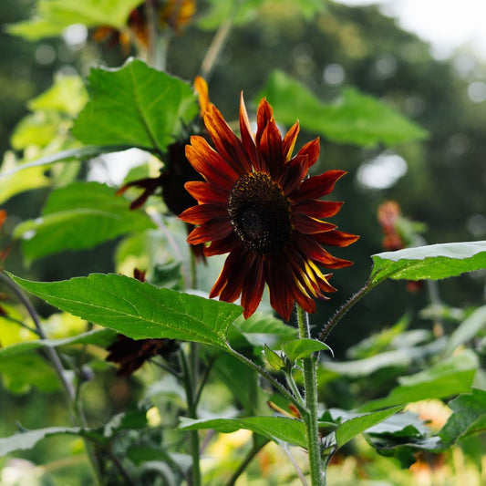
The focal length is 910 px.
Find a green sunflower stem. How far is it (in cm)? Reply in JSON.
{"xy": [312, 406], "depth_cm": 53.9}
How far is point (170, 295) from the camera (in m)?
0.516
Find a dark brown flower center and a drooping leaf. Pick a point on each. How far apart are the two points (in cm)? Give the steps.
Dark brown flower center: at (260, 213), depth ≈ 56.3 cm
Drooping leaf: at (139, 308), depth ≈ 51.9 cm
Gap across the image ≈ 9.0 cm
Depth gap = 56.3 − 51.9 = 4.4 cm
Distance = √(gap across the image² + depth gap²) = √(9.0² + 4.4²) = 10.0 cm
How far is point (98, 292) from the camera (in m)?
0.511
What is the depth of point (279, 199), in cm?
56.0
